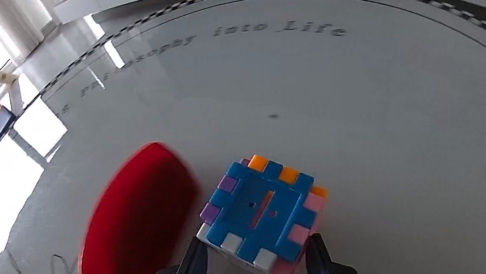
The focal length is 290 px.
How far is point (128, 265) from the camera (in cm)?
12.1
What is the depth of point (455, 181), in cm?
13.0
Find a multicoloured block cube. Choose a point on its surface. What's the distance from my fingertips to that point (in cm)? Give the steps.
Where the fingertips would meet: at (259, 252), depth ≈ 12.9 cm
Multicoloured block cube: at (260, 217), depth ≈ 9.9 cm
Ahead = object depth − fingertip depth = 9.9 − 12.9 = -3.0 cm
Right of the fingertips ≈ 0.0 cm
Down from the fingertips ≈ -2.1 cm
Distance = √(ahead² + right² + down²) = √((-3.0)² + 0.0² + (-2.1)²) = 3.7 cm
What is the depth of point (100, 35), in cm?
162.6
